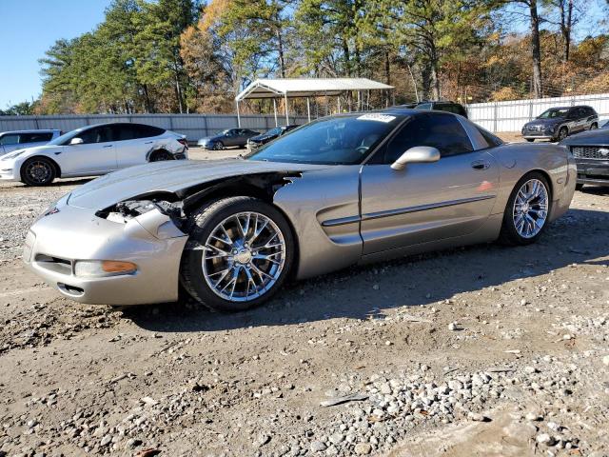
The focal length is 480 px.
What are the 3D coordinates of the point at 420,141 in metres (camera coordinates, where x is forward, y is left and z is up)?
(4.01, -0.96, 0.72)

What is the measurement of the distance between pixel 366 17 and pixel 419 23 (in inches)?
196

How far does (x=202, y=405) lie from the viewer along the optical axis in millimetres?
2156

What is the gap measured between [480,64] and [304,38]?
15.8 meters

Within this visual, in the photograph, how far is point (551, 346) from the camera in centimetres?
269

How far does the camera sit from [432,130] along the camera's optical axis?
415 cm

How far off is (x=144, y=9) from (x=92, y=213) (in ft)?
166

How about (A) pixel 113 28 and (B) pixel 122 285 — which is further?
(A) pixel 113 28

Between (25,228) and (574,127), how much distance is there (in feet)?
72.2

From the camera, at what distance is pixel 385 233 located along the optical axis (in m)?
3.62

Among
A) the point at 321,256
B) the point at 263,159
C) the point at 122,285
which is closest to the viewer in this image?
the point at 122,285

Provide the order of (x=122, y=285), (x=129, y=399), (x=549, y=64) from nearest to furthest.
1. (x=129, y=399)
2. (x=122, y=285)
3. (x=549, y=64)

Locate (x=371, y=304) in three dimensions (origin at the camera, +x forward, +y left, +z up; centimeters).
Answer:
(330, -46, -52)

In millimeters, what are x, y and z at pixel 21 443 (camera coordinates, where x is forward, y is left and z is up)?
(1918, 1126, -853)

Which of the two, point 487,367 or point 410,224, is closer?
point 487,367

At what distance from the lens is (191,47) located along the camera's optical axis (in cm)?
4522

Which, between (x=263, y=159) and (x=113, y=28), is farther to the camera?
(x=113, y=28)

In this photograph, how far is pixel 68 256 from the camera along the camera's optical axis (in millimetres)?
2789

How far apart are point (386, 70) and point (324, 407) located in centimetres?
4445

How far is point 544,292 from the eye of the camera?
351 centimetres

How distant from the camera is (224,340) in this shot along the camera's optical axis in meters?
2.79

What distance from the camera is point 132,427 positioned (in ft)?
6.57

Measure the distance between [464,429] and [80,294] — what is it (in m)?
2.16
